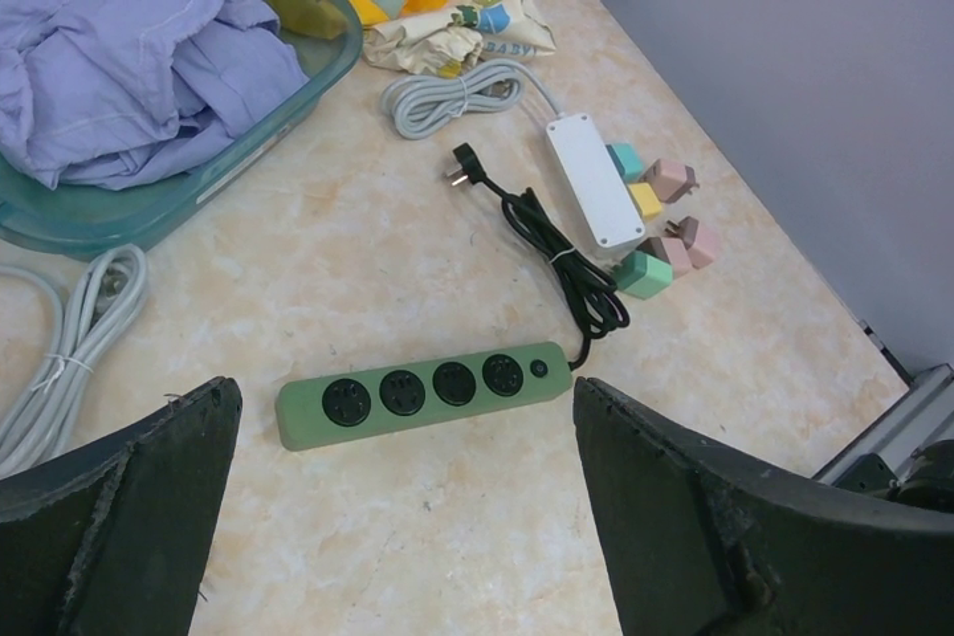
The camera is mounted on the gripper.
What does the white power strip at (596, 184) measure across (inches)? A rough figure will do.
About 2 in.
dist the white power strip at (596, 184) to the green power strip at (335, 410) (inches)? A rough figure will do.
approx 14 in
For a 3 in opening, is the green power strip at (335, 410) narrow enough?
Yes
